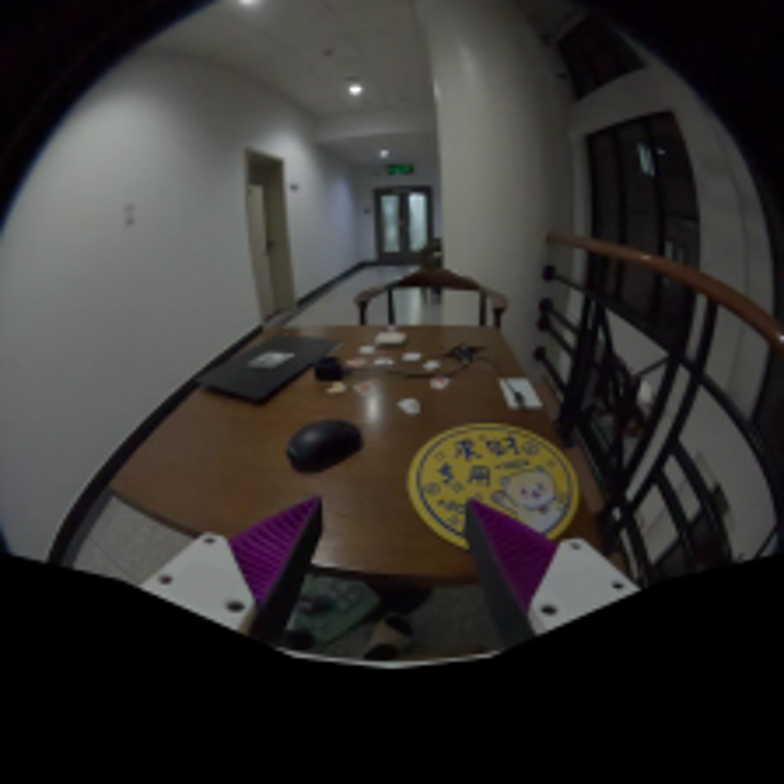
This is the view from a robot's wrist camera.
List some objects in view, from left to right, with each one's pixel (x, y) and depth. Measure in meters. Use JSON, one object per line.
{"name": "black laptop", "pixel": [260, 372], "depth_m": 0.619}
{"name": "black computer mouse", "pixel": [323, 442], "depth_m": 0.397}
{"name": "small black box", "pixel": [330, 369], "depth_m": 0.595}
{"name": "glass double door", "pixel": [404, 222], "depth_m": 6.117}
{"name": "white card", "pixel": [411, 407], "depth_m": 0.510}
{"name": "wooden chair", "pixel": [425, 278], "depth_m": 1.445}
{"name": "black cable", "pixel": [467, 355], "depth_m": 0.668}
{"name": "yellow round mouse pad", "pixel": [516, 470], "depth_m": 0.364}
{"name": "white card", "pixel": [530, 397], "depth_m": 0.518}

